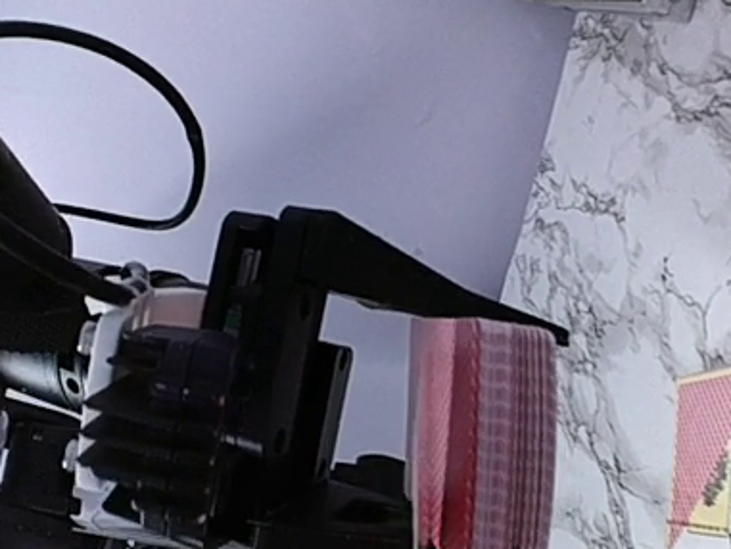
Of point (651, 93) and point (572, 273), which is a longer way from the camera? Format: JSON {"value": "point (572, 273)"}
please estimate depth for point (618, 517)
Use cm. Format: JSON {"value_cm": 34.3}
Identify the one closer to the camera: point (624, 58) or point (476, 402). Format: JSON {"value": "point (476, 402)"}
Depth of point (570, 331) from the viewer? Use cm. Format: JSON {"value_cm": 45.5}
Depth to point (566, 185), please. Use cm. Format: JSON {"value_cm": 50.5}
